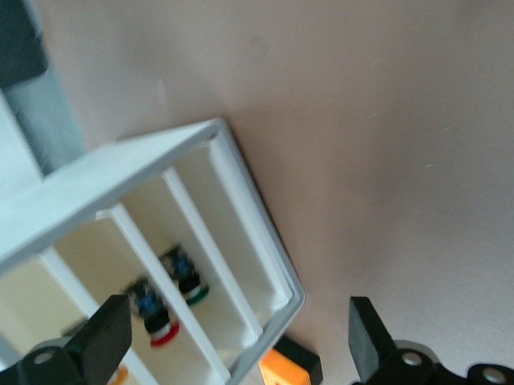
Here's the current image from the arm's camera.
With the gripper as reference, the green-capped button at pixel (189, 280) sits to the left.
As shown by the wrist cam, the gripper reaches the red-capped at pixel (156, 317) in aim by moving down.
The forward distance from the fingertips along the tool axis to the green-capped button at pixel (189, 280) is 34.8 cm.
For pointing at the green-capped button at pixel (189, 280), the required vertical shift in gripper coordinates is down.
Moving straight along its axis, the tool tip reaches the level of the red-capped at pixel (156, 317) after 26.1 cm.
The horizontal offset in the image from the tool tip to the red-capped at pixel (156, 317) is 11.6 cm left.
